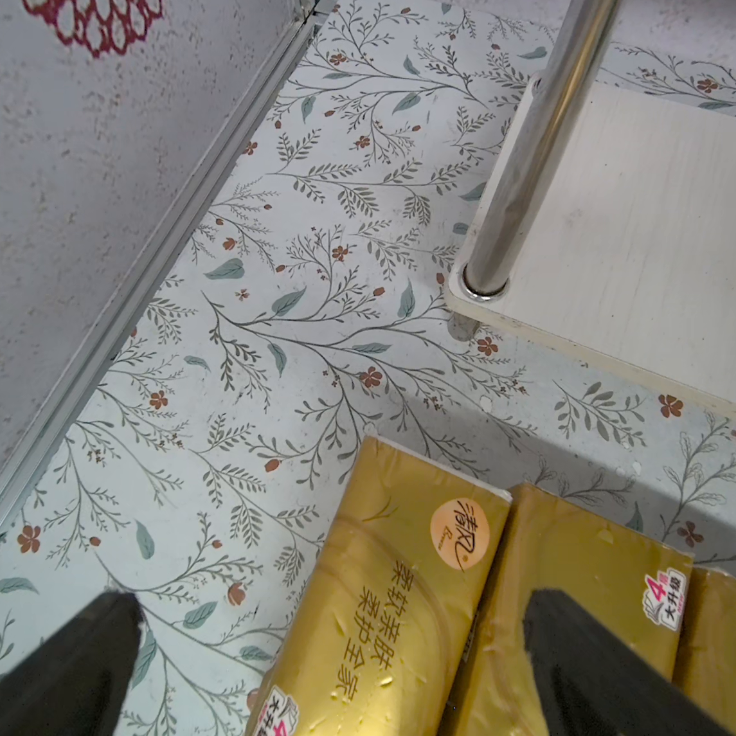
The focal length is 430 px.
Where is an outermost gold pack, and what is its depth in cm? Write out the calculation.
Position in the image: (353, 690)
Opposite edges: (304, 595), (459, 660)
Apparent size = √((459 − 304)² + (660 − 595)²) = 168 px
True size ≈ 7.7 cm
Distance = focal length × true size / apparent size = 430 × 7.7 / 168 = 19.7 cm
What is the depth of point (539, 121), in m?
0.166
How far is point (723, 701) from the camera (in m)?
0.184
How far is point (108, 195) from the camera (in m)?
0.369
